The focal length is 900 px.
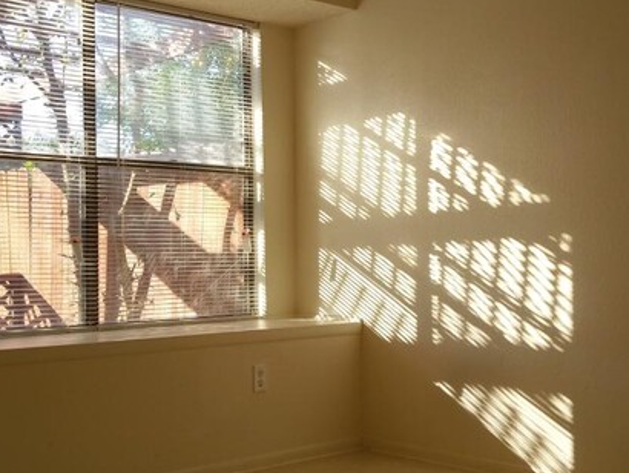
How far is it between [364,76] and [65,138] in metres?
1.56

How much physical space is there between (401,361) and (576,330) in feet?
3.59

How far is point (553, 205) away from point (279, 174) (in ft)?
6.07

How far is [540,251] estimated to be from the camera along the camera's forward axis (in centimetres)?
386

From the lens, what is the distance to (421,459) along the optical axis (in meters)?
4.43

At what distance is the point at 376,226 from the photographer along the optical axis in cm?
467

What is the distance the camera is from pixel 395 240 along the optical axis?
4560mm

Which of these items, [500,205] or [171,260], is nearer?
[500,205]

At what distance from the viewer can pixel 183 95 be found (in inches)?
190

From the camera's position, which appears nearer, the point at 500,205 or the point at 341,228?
the point at 500,205

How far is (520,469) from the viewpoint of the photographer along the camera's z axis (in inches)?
156

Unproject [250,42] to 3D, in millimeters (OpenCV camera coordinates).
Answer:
(-360, -1103, 5135)

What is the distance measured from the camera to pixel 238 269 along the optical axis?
16.6 feet

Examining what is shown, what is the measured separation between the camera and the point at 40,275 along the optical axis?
430 cm

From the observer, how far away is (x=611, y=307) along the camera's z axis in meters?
3.58

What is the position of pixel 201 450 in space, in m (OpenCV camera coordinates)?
(-0.51, 0.97, 4.15)

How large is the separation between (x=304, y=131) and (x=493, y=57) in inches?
54.8

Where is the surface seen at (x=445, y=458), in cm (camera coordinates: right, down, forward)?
(63, 106, 432)

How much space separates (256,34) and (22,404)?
8.14 feet

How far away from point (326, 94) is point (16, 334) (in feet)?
6.74
